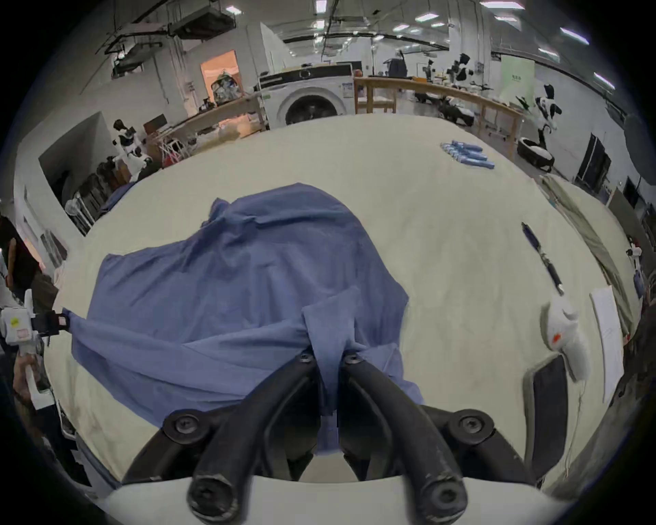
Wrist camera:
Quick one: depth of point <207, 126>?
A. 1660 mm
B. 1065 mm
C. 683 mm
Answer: B.
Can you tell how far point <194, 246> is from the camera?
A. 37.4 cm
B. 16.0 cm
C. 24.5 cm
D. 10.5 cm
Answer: C.
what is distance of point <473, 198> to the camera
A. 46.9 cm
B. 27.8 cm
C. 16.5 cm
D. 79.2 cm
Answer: B.
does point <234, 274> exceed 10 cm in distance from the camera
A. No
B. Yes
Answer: B.
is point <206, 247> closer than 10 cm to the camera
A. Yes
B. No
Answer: B.
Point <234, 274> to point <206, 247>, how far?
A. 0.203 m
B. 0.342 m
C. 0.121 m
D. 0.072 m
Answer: D.
